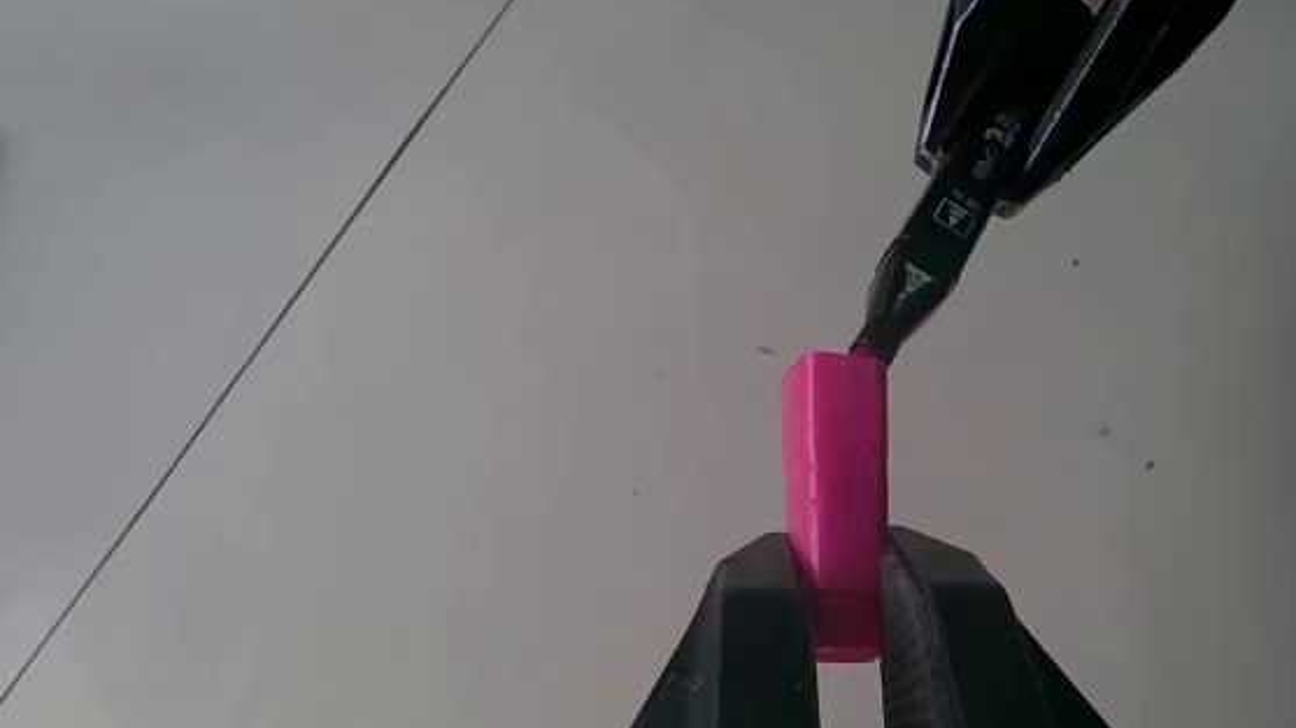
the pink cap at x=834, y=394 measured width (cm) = 1.1
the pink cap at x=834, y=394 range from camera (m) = 0.102
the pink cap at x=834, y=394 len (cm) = 3.4
